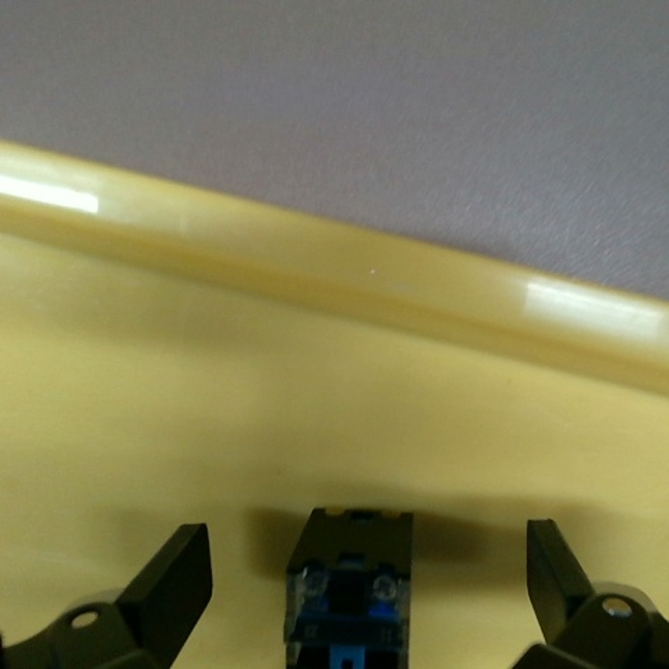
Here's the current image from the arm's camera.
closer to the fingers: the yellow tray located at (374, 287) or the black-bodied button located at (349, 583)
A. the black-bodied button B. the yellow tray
A. the black-bodied button
